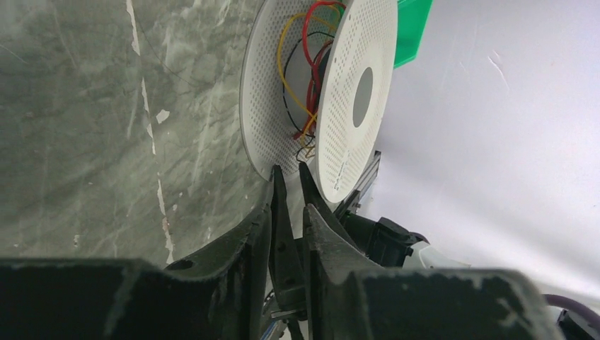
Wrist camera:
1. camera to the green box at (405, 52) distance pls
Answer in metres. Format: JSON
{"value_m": 0.400}
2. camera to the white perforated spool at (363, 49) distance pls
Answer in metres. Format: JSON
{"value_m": 0.235}
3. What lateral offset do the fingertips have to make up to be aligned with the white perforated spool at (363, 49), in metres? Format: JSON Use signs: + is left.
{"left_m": -0.054}
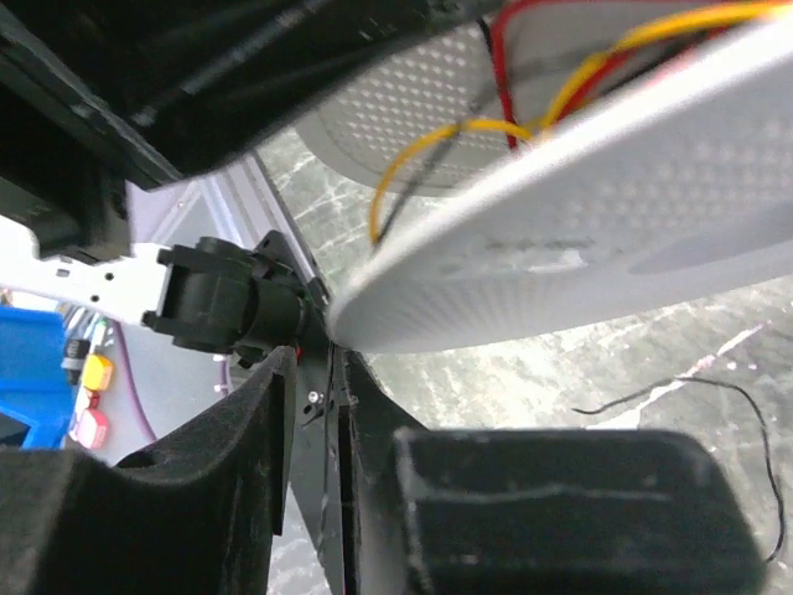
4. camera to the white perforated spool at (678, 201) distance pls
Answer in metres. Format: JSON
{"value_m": 0.065}
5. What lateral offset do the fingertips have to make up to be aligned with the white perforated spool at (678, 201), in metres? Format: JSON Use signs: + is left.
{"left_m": -0.048}
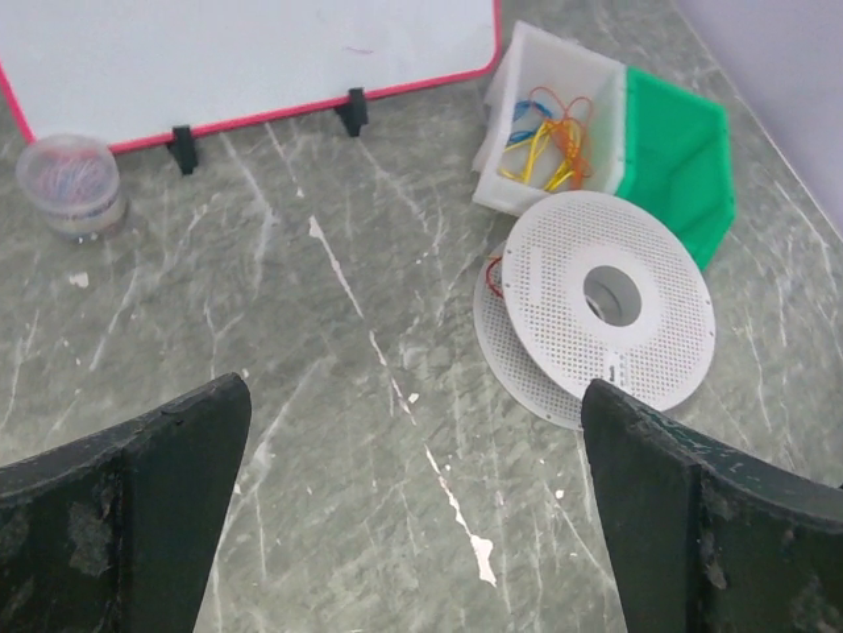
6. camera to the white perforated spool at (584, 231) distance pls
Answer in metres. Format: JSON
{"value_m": 0.482}
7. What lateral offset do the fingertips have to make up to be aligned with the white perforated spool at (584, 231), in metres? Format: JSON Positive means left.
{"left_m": -0.128}
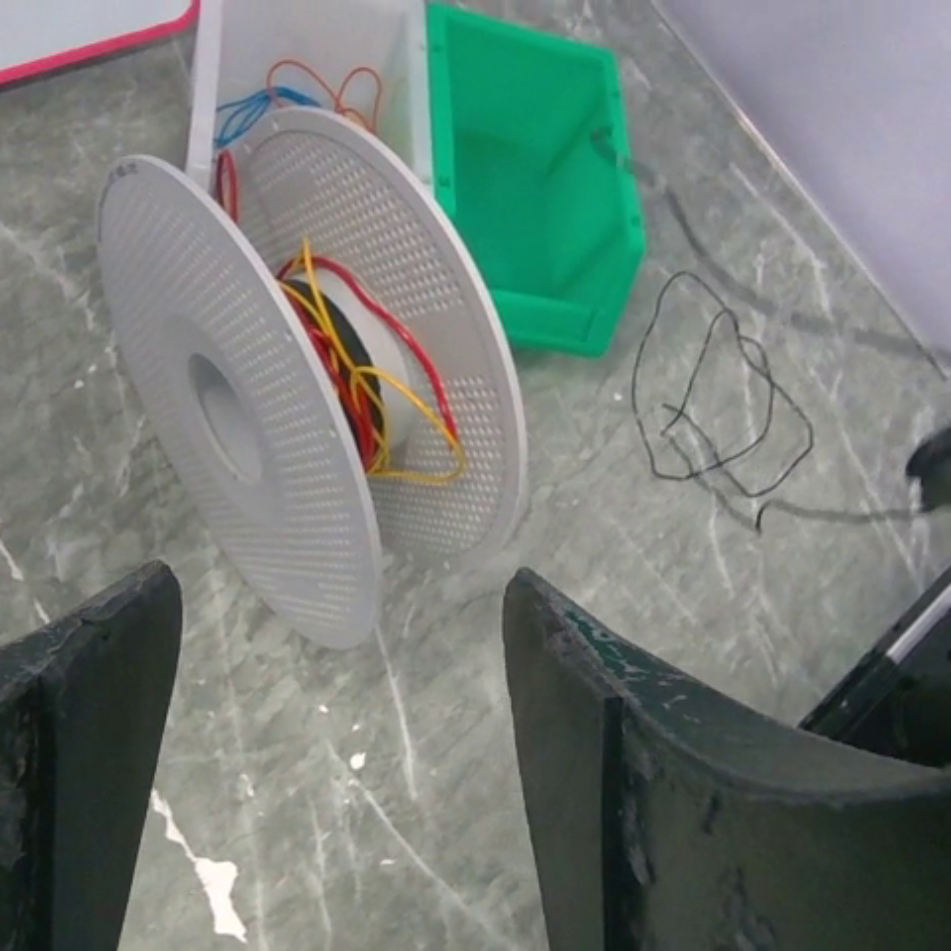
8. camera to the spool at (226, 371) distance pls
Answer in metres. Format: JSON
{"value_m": 0.301}
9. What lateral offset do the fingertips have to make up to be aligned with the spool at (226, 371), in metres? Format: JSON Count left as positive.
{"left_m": 0.047}
